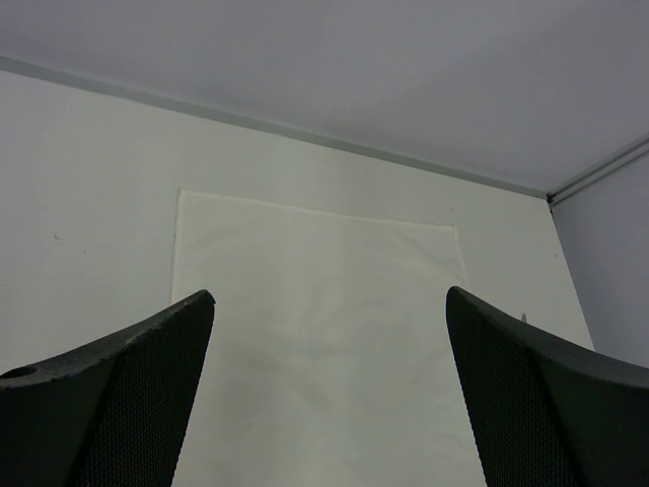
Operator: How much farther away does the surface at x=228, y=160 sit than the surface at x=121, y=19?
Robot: 4.1 inches
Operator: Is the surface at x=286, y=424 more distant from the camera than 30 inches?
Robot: no
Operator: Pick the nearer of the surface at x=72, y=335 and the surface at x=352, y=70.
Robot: the surface at x=72, y=335
